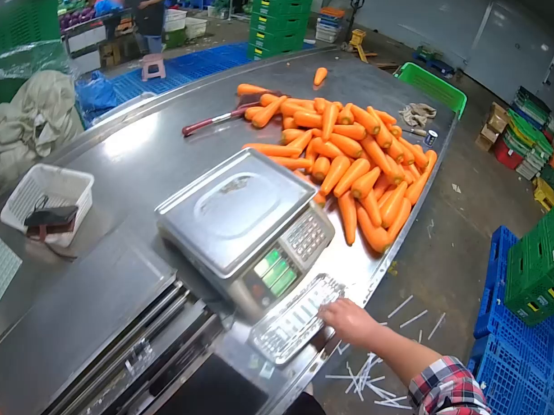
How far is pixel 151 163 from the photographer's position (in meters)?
0.841

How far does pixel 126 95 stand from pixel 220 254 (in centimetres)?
238.0

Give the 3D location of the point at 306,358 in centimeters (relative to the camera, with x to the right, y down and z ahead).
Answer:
(6.4, 32.4, 53.1)

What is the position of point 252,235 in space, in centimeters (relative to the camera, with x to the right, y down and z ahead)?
(-5.3, 6.0, 59.2)

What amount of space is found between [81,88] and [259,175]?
6.346 feet

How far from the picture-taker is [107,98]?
2066 millimetres

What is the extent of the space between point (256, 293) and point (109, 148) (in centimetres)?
78.2

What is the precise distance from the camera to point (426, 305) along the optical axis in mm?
1461

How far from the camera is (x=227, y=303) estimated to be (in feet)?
1.798

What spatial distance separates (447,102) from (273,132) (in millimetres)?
1513

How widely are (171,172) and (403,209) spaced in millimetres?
734

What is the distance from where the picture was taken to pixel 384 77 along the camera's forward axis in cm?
170.2

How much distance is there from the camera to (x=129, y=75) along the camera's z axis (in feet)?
8.198

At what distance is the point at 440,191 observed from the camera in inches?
86.59

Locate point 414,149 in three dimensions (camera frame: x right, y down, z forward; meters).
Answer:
(0.533, -0.231, 0.969)

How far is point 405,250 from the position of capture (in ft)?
5.778

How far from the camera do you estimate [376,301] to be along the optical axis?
146.2cm

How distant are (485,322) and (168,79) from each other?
11.218 feet
